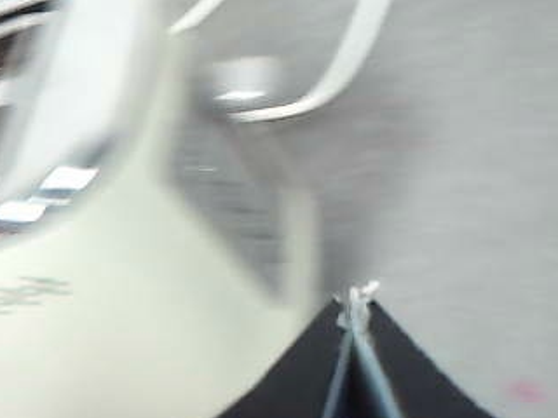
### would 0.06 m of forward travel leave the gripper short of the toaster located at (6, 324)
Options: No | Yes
Yes

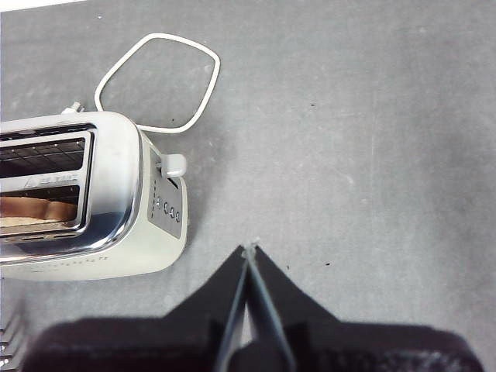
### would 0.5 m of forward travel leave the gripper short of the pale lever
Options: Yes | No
No

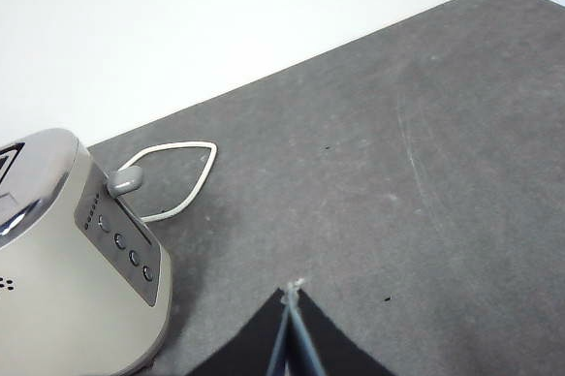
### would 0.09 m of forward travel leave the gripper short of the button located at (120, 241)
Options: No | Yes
Yes

